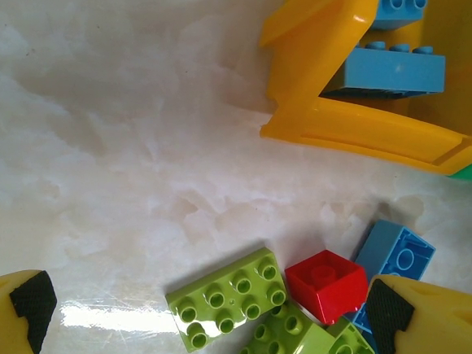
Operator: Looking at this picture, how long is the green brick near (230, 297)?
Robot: I'd say 6 centimeters.
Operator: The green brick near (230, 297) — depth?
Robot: Roughly 17 centimeters from the viewpoint.
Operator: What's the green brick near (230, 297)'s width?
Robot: Best guess: 3 centimeters.
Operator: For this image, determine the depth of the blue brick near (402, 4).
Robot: Close to 17 centimeters.
